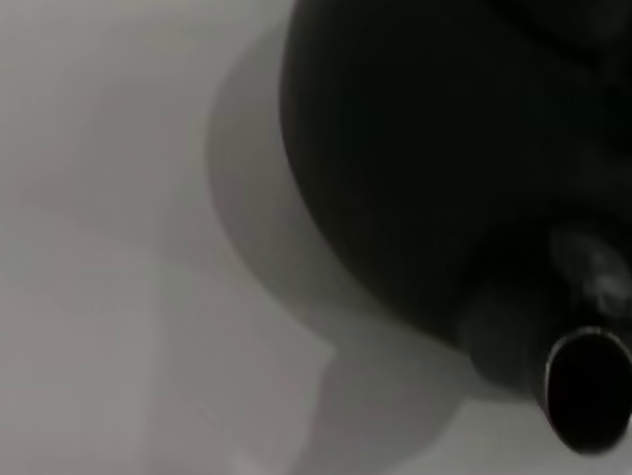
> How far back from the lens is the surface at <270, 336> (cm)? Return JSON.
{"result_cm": 25.8}
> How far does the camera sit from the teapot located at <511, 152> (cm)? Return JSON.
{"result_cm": 20.2}
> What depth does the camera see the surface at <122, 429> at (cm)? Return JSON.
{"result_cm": 23.9}
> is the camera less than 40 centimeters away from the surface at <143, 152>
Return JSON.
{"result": true}
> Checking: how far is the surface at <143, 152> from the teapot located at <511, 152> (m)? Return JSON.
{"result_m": 0.116}
